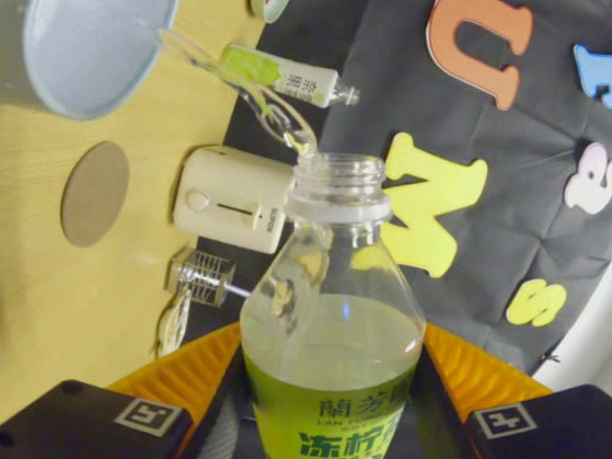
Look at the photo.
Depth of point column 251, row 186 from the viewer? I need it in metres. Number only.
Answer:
0.487
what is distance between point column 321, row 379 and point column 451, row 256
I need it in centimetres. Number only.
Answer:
90.2
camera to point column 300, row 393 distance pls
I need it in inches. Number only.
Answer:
3.9
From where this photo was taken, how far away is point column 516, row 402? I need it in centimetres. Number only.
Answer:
7.0
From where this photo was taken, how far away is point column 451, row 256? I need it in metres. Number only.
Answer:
0.908
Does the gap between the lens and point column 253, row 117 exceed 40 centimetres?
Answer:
yes
